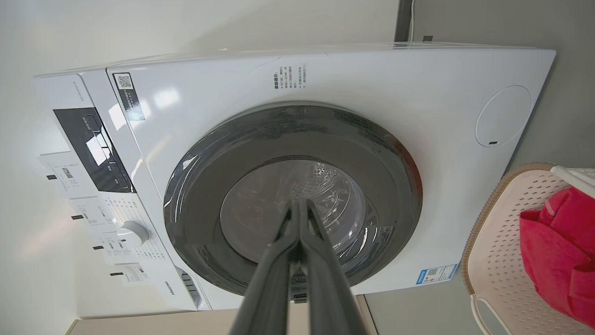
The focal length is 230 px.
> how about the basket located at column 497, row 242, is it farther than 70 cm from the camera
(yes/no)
No
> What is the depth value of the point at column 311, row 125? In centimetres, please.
Around 31.5 cm
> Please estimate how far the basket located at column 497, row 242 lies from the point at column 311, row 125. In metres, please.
Around 0.375 m
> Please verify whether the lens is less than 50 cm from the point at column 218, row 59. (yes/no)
Yes
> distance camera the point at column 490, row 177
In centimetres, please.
Around 42.4 cm
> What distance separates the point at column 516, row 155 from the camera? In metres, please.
Around 0.400 m
